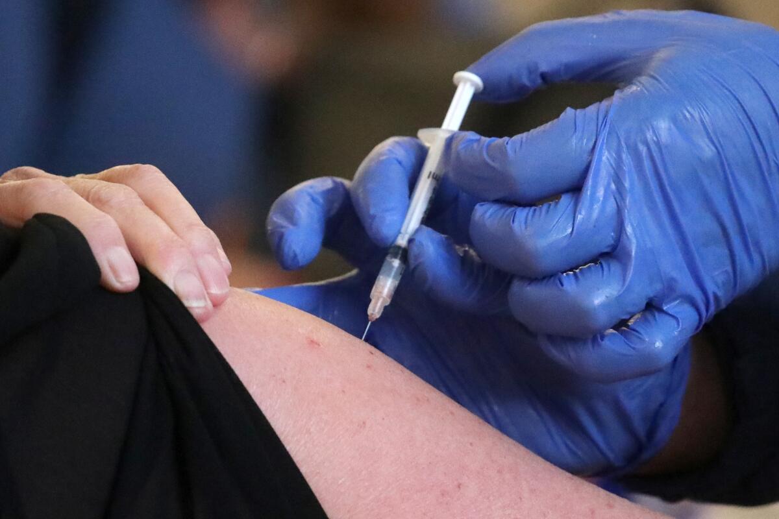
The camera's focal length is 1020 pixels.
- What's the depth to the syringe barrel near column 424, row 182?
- The depth is 42.3 centimetres.
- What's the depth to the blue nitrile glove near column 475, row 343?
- The depth is 44.7 centimetres.
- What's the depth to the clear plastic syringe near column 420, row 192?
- The depth is 42.3 centimetres.
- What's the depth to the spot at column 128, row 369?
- The depth is 29.7 centimetres.
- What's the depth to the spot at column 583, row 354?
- The depth is 39.2 centimetres.
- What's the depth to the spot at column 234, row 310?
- The depth is 34.1 centimetres.
